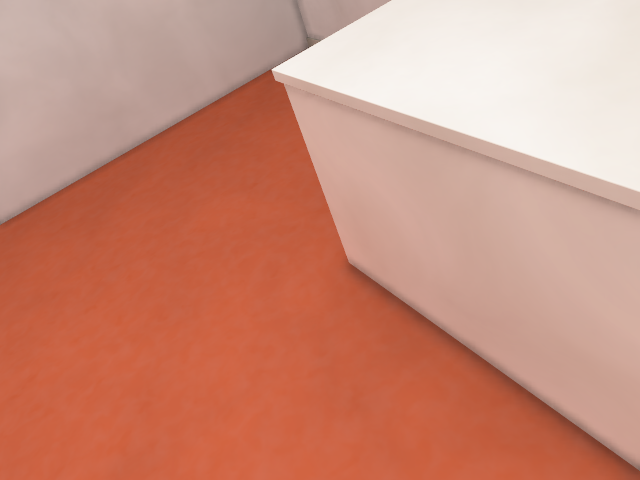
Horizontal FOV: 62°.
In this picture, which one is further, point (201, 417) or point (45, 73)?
point (45, 73)

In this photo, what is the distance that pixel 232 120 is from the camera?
2259 mm

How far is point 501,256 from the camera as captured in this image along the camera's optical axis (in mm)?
788

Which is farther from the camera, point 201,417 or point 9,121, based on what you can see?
point 9,121

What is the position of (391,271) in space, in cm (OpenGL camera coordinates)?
(15.9, -7.0, -117.4)

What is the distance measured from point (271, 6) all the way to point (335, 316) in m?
1.758

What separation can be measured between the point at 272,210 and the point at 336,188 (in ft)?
1.777

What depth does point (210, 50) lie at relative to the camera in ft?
7.775

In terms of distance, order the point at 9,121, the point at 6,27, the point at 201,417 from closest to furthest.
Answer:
1. the point at 201,417
2. the point at 6,27
3. the point at 9,121

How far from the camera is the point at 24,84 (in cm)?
202.1

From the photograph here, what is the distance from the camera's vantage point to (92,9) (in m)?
2.048

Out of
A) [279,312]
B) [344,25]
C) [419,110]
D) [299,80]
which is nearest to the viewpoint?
[419,110]

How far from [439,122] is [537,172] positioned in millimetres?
158

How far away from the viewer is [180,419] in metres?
1.162

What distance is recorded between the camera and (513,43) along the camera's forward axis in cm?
81.9

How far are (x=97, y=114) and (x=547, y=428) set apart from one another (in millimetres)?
2038

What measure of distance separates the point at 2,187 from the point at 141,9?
2.982 feet

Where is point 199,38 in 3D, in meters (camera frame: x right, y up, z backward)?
(-0.529, 0.884, -2.321)

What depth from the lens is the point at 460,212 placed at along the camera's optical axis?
31.86 inches

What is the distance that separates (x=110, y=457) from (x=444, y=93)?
1003 mm

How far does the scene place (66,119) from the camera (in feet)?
7.059

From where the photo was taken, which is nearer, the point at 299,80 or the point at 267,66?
the point at 299,80

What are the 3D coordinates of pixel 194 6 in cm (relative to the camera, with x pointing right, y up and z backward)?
(-53.5, 99.6, -225.6)
